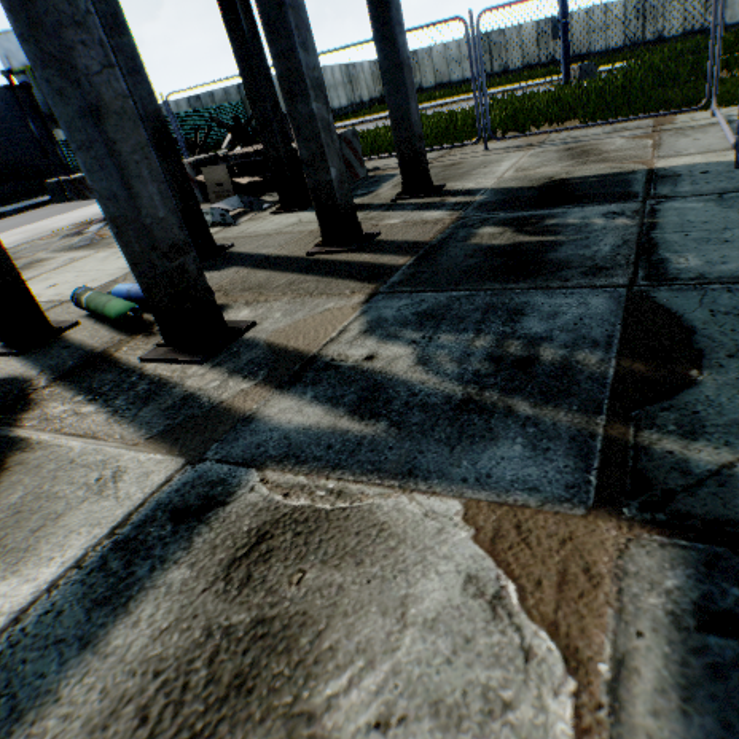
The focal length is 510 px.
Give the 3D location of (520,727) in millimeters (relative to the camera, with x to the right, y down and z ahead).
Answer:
(373, 873, 1218)

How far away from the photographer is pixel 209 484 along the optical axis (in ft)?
7.90

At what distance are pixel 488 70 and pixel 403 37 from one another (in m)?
39.6

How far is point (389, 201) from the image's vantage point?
7.14m

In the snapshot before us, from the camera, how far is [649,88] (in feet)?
32.5

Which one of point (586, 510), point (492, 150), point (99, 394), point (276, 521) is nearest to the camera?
point (586, 510)

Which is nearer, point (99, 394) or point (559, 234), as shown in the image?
point (99, 394)

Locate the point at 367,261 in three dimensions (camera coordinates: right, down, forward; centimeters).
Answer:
(0, -103, 486)

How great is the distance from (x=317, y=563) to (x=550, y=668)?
33.4 inches

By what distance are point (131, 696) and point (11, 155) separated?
32.9 m

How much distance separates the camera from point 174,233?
357 cm

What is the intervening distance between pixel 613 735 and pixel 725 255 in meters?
3.17

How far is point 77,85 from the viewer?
301 centimetres

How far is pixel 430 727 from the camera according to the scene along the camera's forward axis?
1279mm

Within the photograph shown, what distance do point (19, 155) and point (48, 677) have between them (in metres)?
32.8

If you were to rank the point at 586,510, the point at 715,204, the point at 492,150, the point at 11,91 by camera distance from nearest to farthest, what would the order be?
1. the point at 586,510
2. the point at 715,204
3. the point at 492,150
4. the point at 11,91

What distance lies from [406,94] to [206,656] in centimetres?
651

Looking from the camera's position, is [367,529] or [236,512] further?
[236,512]

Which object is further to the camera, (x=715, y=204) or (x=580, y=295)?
(x=715, y=204)

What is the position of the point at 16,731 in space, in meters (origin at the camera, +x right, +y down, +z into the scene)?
(-1.01, 1.05, 1.60)

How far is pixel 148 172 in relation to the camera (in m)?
3.39

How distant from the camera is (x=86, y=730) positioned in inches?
60.7

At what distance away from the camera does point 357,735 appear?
4.31 feet
